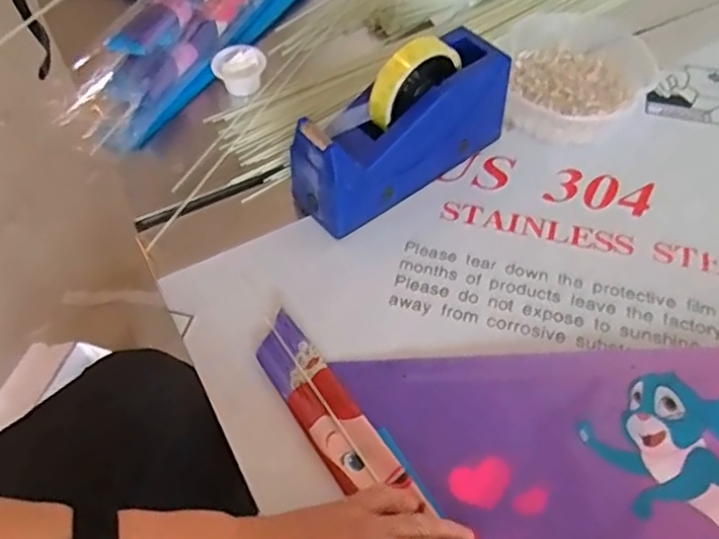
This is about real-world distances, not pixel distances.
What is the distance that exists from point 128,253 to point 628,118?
0.792 meters

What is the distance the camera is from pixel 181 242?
1.889ft

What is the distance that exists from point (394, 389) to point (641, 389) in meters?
0.181

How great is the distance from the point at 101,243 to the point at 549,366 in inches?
32.60

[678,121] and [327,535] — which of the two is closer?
[327,535]

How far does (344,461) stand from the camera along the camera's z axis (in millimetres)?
452

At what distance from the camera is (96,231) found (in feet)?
3.588

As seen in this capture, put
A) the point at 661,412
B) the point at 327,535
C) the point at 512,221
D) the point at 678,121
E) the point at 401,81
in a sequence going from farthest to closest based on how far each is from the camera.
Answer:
the point at 678,121 → the point at 512,221 → the point at 401,81 → the point at 661,412 → the point at 327,535

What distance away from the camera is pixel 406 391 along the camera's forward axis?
48.5cm

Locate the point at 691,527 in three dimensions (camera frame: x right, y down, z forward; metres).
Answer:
(0.217, 0.169, 0.429)

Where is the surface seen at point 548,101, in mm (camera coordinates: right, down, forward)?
(186, -165, 647)

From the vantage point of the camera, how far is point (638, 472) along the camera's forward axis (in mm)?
450

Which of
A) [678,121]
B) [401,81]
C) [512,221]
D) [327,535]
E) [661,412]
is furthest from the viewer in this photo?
[678,121]

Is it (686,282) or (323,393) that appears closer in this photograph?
(323,393)

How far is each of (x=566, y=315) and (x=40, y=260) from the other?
88.3 centimetres

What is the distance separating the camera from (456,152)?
1.953ft

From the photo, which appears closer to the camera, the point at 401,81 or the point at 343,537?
the point at 343,537

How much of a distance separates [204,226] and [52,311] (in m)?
0.590

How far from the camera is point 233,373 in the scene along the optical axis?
50.6 centimetres

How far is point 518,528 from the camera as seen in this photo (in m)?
0.432

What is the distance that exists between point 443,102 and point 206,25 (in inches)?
11.40

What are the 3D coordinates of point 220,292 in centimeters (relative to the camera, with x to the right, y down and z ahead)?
(-11.5, 1.9, 54.2)

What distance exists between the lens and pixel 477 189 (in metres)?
0.605
